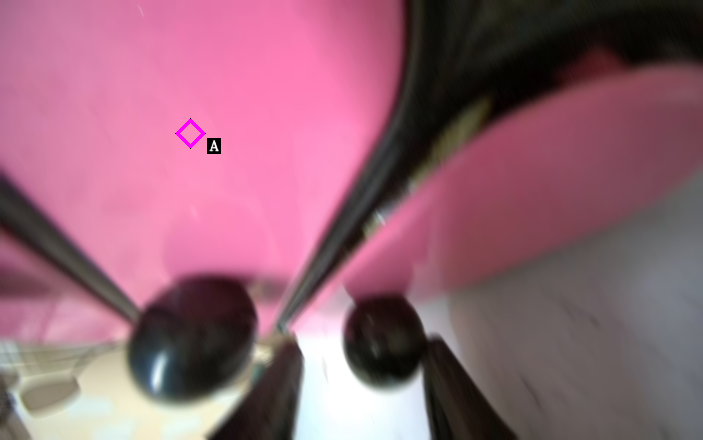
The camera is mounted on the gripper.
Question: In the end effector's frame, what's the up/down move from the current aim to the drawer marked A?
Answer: Up: 8.1 centimetres.

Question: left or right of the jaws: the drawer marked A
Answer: Left.

